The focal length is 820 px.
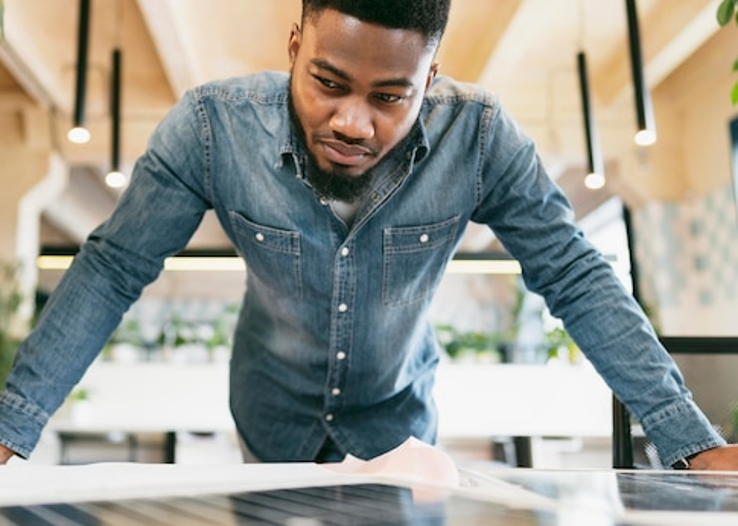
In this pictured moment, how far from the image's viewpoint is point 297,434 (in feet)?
4.08

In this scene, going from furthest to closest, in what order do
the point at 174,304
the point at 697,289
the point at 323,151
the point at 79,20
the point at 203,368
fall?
the point at 174,304, the point at 697,289, the point at 203,368, the point at 79,20, the point at 323,151

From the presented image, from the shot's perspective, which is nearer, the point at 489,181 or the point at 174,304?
the point at 489,181

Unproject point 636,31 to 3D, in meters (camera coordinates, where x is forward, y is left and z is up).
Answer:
(3.61, -1.18, 1.02)

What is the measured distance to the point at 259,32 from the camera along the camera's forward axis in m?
5.22

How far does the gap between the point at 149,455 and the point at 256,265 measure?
4915 millimetres

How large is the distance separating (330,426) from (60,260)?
467 cm

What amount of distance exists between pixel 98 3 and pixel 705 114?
160 inches

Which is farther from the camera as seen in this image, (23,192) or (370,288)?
(23,192)

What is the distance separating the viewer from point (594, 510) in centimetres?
40

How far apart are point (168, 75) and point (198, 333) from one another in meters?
1.86

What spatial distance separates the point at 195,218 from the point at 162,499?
0.77 metres

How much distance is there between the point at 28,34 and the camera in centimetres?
519

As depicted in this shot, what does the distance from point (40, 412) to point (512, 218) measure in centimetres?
68

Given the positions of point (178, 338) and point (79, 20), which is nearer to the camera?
point (79, 20)

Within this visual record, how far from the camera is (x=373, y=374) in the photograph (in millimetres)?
1194

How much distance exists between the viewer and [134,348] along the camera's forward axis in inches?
189

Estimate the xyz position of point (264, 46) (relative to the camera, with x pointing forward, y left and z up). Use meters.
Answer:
(5.39, 0.70, 1.43)

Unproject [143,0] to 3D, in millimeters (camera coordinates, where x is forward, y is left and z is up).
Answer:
(4361, 1207, 1407)

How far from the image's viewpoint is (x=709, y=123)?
5599mm

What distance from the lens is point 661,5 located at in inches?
196

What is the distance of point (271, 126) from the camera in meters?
1.16

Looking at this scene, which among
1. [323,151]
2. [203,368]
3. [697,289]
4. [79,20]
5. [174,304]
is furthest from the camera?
[174,304]
